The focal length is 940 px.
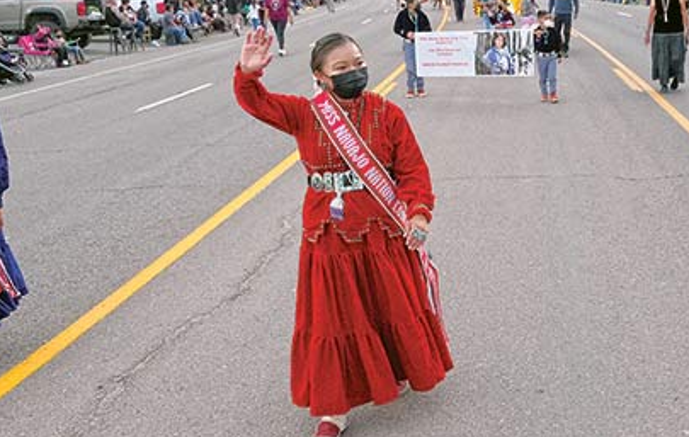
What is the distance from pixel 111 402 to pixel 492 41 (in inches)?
424

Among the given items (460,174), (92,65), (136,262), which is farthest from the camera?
(92,65)

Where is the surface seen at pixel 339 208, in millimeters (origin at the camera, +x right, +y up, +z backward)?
(-15, 42, -3717)

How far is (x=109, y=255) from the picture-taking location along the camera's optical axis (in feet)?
21.7

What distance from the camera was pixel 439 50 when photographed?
13971 mm

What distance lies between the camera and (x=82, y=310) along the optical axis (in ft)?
18.3

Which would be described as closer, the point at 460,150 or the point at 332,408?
the point at 332,408

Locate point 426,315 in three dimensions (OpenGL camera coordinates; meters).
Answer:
(0.35, -0.41, -3.94)

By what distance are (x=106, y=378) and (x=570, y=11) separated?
1401cm

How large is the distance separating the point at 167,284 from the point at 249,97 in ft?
8.13

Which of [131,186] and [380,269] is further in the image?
[131,186]

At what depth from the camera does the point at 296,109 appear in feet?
12.2

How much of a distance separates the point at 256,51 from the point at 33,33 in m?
23.0

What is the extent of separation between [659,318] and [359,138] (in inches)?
82.3

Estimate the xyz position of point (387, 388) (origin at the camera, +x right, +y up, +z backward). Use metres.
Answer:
(0.18, -0.69, -3.85)

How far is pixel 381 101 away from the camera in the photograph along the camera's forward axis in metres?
3.86

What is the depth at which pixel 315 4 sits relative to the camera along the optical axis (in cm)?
6604

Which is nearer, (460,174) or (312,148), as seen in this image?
(312,148)

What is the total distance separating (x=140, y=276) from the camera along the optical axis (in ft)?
20.0

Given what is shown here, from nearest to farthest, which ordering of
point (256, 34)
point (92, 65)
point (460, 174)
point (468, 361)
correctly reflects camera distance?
point (256, 34) → point (468, 361) → point (460, 174) → point (92, 65)

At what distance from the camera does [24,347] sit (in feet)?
16.8

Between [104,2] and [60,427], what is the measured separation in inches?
997

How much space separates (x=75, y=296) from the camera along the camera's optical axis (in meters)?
5.83
